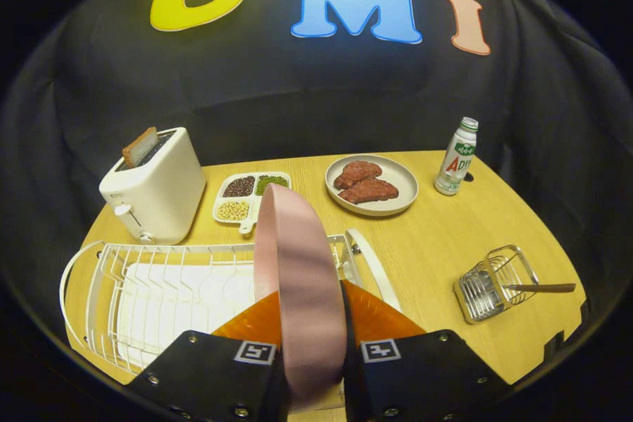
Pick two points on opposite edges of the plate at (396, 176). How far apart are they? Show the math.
True size ~ 20.4 cm
Edges: (325, 185), (417, 185)
Size in pixels = 417 - 325 = 92 px
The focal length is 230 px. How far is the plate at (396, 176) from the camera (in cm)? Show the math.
Depth = focal length * true size / size in pixels = 230 * 20.4 / 92 = 51.0 cm
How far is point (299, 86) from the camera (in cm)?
51.2
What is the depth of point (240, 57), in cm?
42.9
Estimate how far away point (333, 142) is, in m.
0.64
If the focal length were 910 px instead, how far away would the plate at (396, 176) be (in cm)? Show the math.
Depth = focal length * true size / size in pixels = 910 * 20.4 / 92 = 201.8 cm
